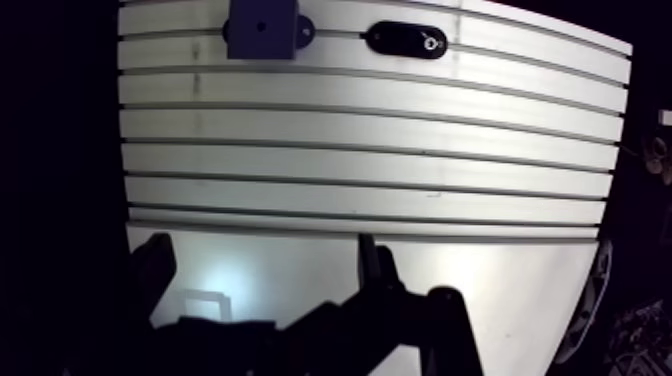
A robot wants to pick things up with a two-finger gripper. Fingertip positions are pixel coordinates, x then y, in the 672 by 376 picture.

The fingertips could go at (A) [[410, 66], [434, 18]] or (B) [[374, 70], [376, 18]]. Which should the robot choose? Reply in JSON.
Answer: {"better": "A", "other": "off_balance"}

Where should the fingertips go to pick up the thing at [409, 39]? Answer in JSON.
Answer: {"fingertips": [[405, 66], [409, 15]]}

